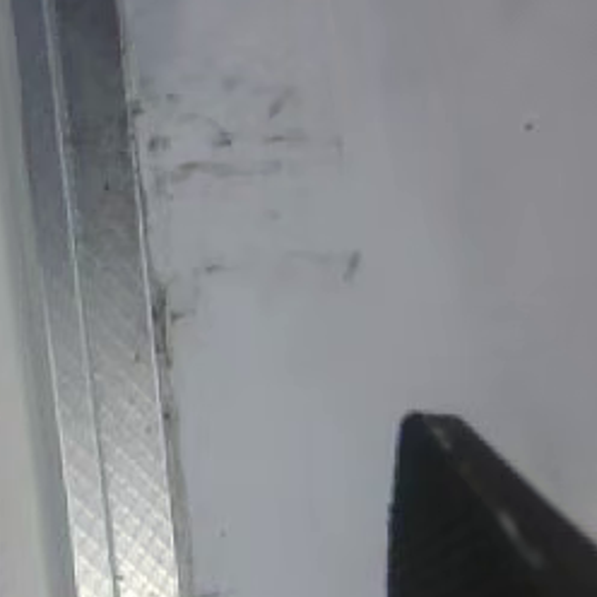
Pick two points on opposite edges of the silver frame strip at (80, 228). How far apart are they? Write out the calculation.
Real size ≈ 1.6 cm
Edges: (34, 234), (139, 221)
Size in pixels = √((139 - 34)² + (234 - 221)²) = 106 px
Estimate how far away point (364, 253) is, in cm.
18.9
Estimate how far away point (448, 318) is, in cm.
19.5
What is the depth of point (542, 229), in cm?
19.7
